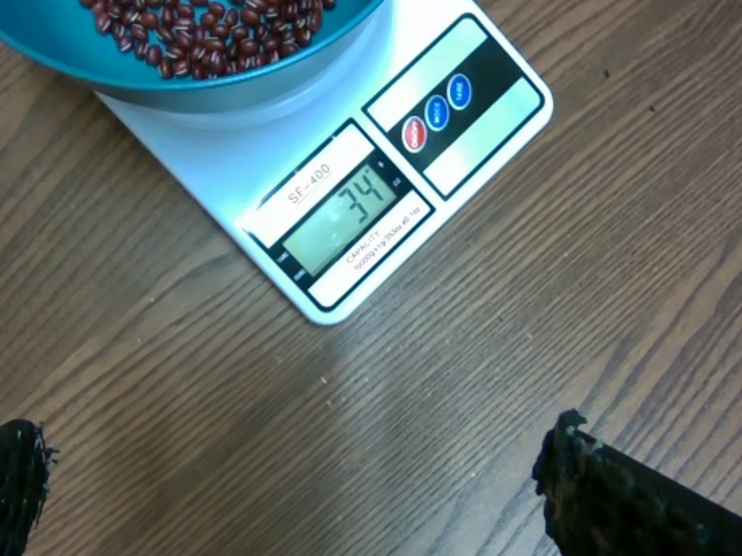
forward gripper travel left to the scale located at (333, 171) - 0.152 m
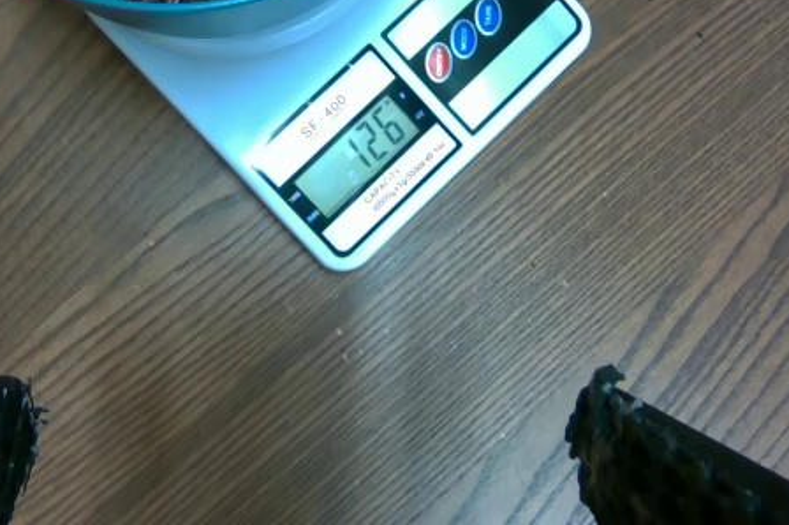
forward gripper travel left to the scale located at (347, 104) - 0.151 m
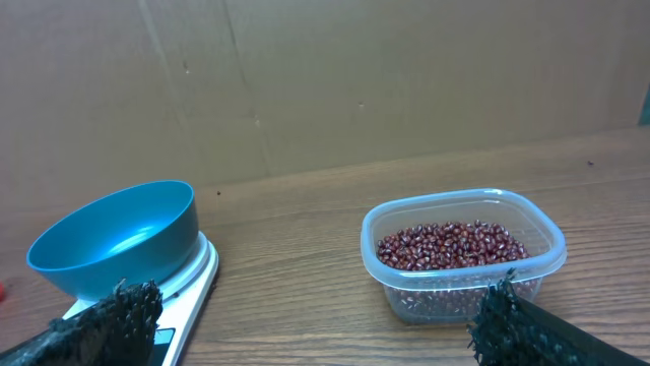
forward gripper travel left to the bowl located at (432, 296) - 0.124 m
